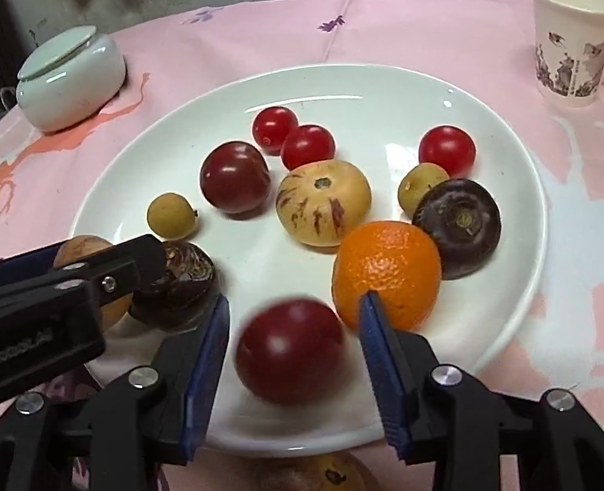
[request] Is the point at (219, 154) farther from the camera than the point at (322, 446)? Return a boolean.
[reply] True
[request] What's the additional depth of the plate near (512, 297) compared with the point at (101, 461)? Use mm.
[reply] Approximately 82 mm.
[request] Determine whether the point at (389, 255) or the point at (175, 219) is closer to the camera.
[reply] The point at (389, 255).
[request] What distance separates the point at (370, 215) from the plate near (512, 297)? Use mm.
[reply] Approximately 91 mm.
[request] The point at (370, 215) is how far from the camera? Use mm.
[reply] Approximately 205 mm.
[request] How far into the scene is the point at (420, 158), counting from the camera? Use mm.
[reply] Approximately 201 mm.
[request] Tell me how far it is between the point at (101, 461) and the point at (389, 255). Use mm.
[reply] Approximately 110 mm.
